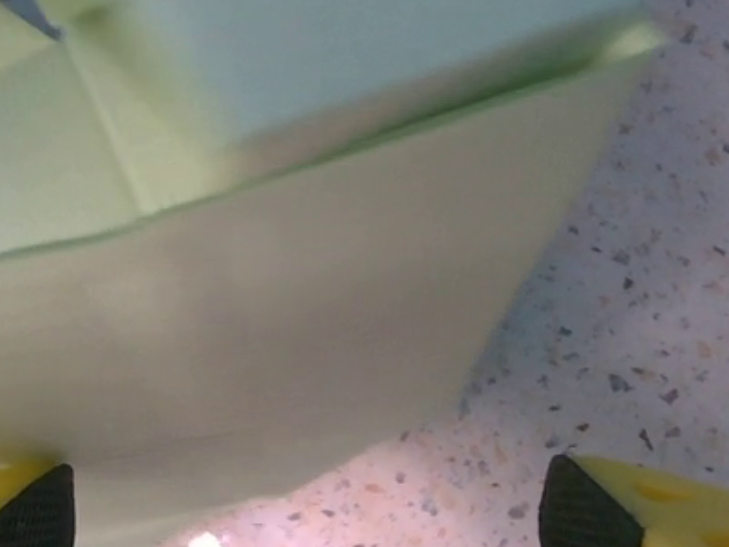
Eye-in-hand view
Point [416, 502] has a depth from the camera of 16.2 cm.
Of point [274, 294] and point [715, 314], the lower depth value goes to point [274, 294].
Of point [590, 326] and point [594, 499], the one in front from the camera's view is point [594, 499].
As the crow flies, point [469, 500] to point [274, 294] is 10.2 cm.
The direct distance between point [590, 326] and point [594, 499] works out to 8.0 cm.
